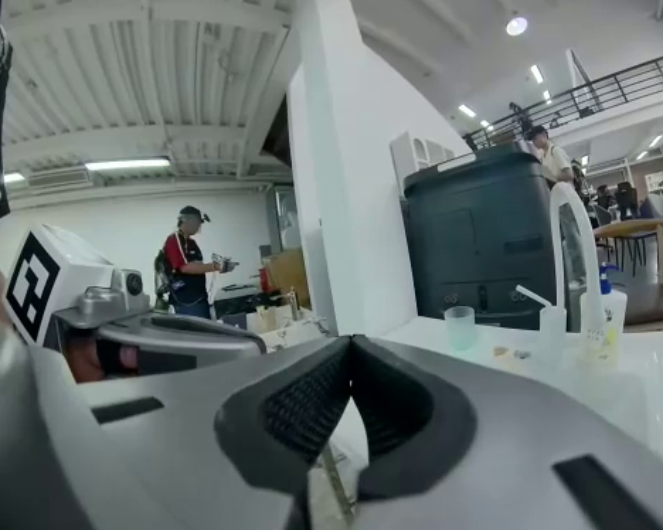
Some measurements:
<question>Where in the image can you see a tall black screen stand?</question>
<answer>not in frame</answer>
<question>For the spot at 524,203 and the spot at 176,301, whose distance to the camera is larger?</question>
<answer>the spot at 176,301</answer>
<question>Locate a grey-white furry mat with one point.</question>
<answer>not in frame</answer>
